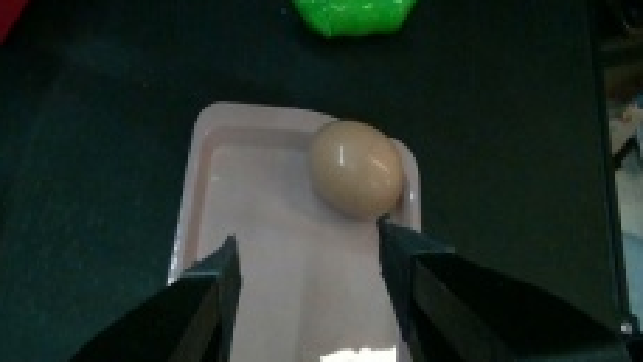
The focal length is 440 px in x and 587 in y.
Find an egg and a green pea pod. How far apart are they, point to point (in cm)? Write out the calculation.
Egg: pixel (355, 166), depth ≈ 25.9 cm
Green pea pod: pixel (380, 4), depth ≈ 31.7 cm
Gap in the image plane ≈ 9.4 cm
Depth gap = 31.7 - 25.9 = 5.8 cm
Straight-line distance = √(gap in the image plane² + depth gap²) = √(9.4² + 5.8²) = 11.0 cm
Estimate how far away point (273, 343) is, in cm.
25.4
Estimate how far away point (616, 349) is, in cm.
7.4
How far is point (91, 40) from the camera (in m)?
0.29
